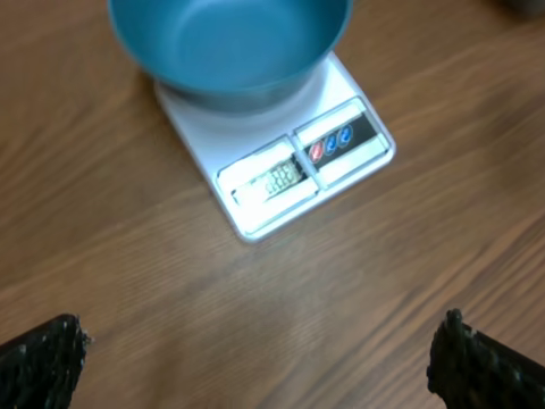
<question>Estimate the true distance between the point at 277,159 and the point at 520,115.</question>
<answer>I'd say 23.8 cm.</answer>
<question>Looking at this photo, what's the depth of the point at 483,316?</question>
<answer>29.9 cm, roughly.</answer>
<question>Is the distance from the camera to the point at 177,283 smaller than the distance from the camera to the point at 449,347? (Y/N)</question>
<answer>N</answer>
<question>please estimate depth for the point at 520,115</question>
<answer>Somewhere near 35.0 cm.</answer>
